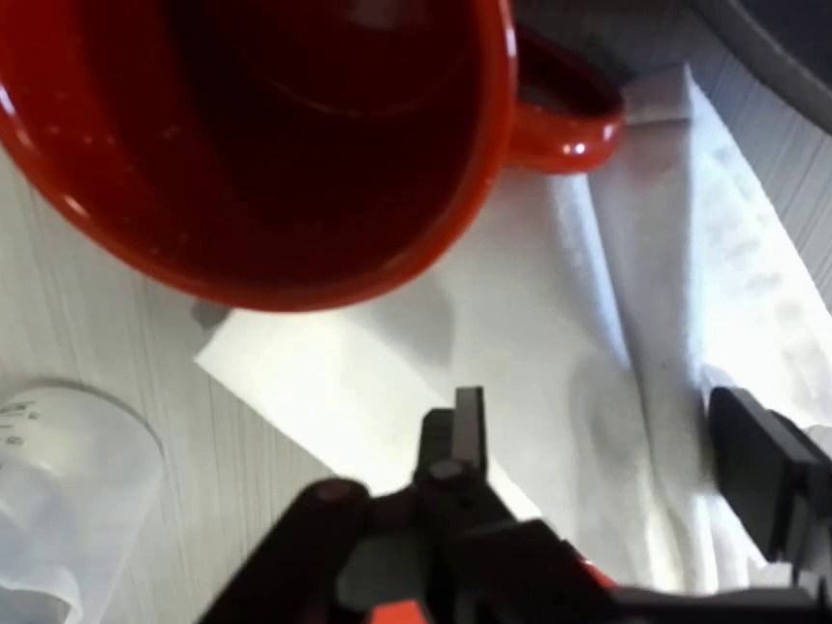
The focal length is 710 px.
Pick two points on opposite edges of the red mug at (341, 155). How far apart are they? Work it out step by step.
Actual size ≈ 10.5 cm
Edges: (11, 155), (607, 155)
Size in pixels = 607 − 11 = 596 px
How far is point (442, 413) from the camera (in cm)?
16.0
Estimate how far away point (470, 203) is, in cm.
11.3
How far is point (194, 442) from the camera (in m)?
0.290
